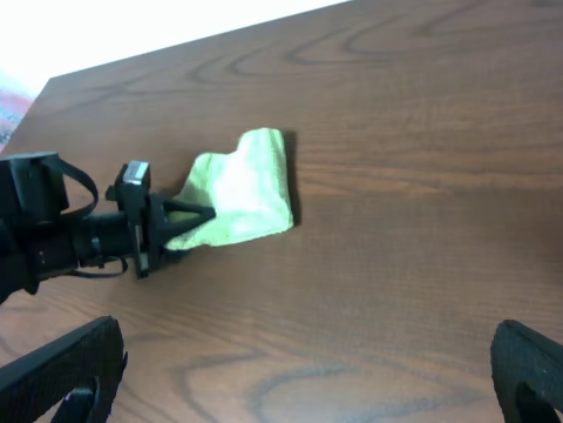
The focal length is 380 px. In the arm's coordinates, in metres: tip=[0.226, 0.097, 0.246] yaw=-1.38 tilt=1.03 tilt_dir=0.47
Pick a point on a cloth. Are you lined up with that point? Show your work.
Cloth: pixel (237, 182)
Where the gripper would land if lowered vertically: (440, 409)
Error right in the image ≈ -0.191 m
Error up in the image ≈ 0.247 m
Image right, in the arm's axes = (cos(yaw), sin(yaw)) = (cos(-1.38), sin(-1.38)) = (0.190, -0.982)
Image up, in the arm's axes = (-sin(yaw), cos(yaw)) = (0.982, 0.190)
Move = error right × image right + error up × image up = -0.191 × (0.190, -0.982) + 0.247 × (0.982, 0.190) = (0.206, 0.234) m
Goal = tip + move = (0.226, 0.097) + (0.206, 0.234) = (0.432, 0.331) m
Distance to move = √(0.206² + 0.234²) = 0.312 m
Lined up (within 0.02 m)? 0.312 ≥ 0.02, so no
